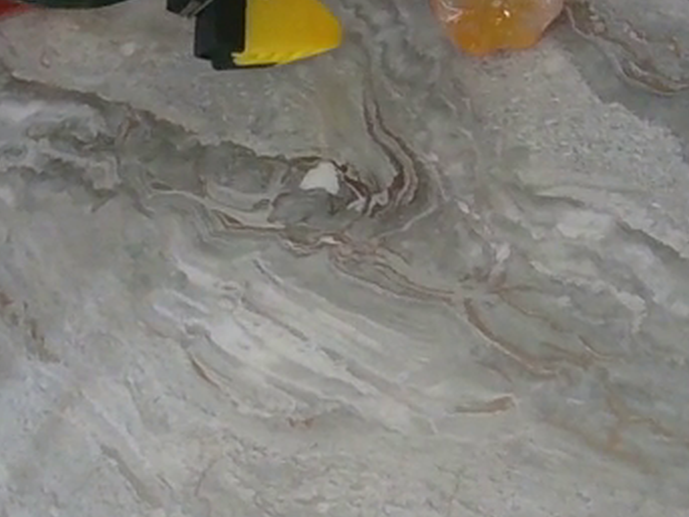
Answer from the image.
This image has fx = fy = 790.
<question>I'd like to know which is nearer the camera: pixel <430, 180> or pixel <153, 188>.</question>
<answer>Pixel <430, 180></answer>
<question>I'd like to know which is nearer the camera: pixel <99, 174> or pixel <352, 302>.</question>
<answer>Pixel <352, 302></answer>
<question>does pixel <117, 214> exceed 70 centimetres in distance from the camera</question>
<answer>No</answer>
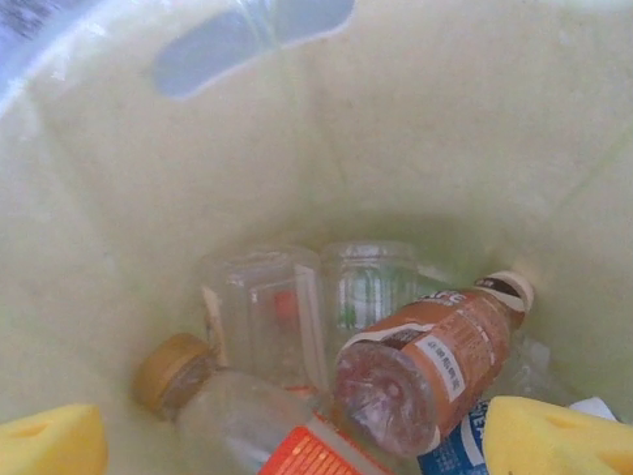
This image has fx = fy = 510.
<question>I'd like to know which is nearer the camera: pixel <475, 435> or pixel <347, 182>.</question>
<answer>Pixel <475, 435></answer>
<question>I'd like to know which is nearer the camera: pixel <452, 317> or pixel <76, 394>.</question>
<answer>Pixel <76, 394></answer>
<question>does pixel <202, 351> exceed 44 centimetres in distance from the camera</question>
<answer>No</answer>
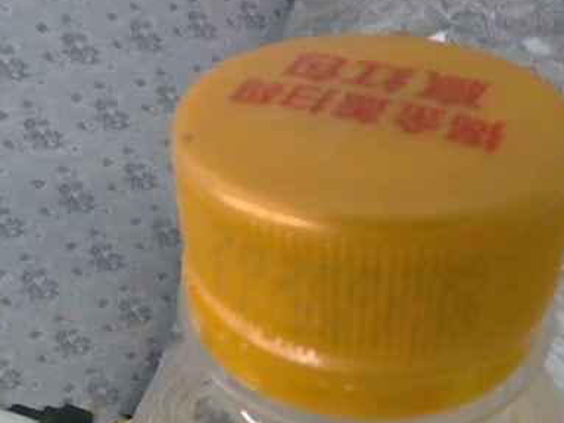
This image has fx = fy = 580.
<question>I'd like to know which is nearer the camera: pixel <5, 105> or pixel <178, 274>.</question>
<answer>Pixel <5, 105></answer>
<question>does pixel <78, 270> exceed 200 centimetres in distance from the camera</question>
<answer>No</answer>
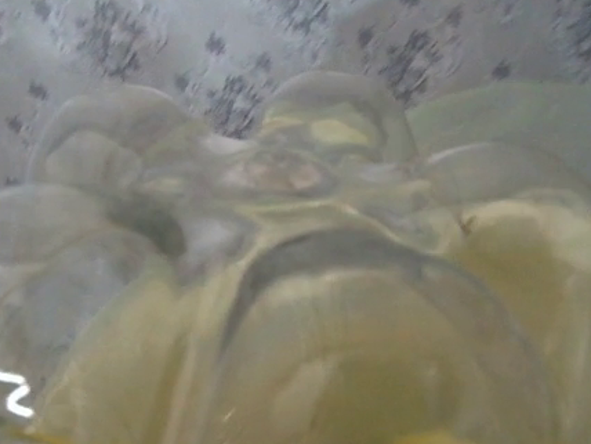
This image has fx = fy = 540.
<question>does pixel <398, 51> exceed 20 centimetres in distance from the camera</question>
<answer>Yes</answer>
